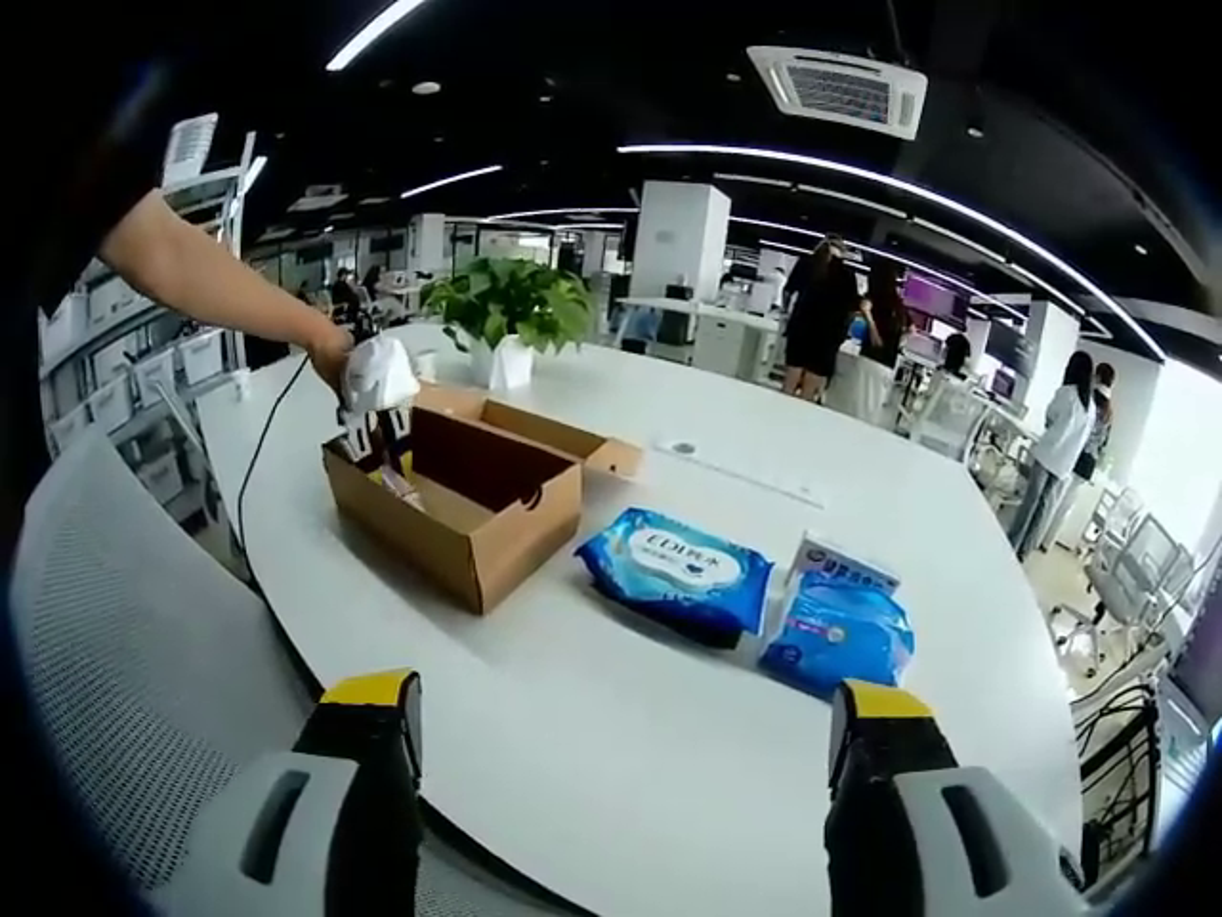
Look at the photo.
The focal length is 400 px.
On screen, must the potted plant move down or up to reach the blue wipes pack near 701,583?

Down.

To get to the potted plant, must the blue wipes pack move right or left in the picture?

Left.

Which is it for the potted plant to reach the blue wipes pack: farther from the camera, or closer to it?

Closer.

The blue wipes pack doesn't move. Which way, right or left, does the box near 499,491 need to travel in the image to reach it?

Right.

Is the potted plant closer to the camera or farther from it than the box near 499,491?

Farther.

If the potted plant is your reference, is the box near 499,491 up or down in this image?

Down.

